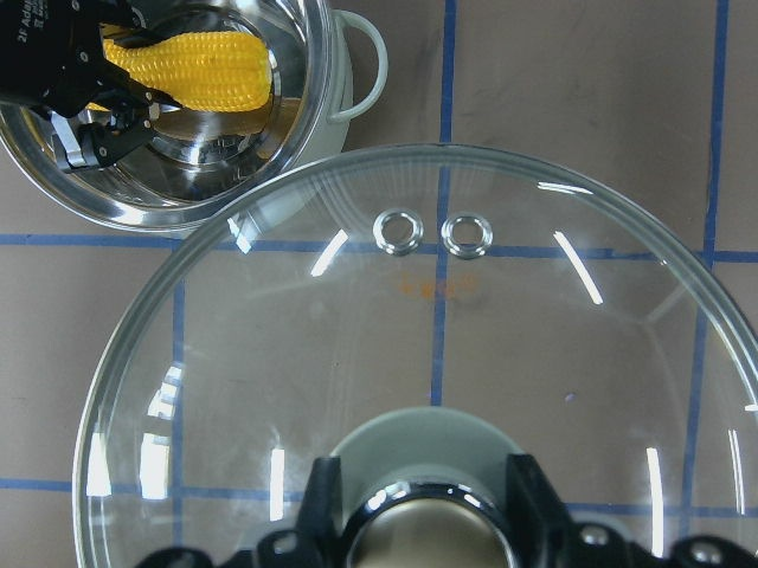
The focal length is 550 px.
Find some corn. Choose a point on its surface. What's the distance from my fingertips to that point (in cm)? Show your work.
Where the fingertips would meet: pixel (423, 486), depth ≈ 16.0 cm
Corn: pixel (217, 71), depth ≈ 36.7 cm
Forward = object depth − fingertip depth = 36.7 − 16.0 = 20.7 cm
Right of the fingertips ≈ -12.4 cm
Down from the fingertips ≈ -20.0 cm
Distance = √(forward² + right² + down²) = √(20.7² + (-12.4)² + (-20.0)²) = 31.3 cm
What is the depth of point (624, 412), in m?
0.486
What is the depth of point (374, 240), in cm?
25.1
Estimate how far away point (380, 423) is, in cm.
15.6
